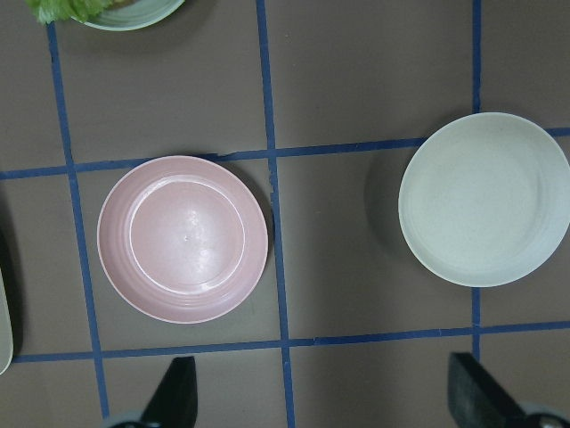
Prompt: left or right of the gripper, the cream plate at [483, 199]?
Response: right

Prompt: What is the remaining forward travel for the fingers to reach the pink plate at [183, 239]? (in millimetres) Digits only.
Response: 347

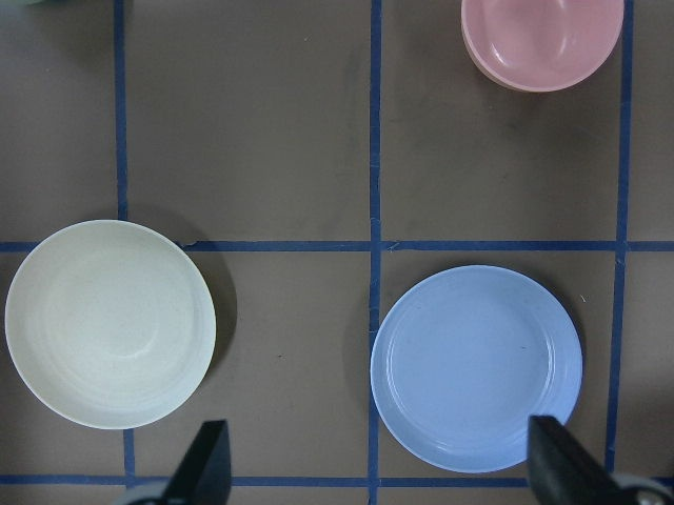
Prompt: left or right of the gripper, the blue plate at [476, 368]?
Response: right

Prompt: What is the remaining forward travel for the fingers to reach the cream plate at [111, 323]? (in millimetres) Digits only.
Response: 316

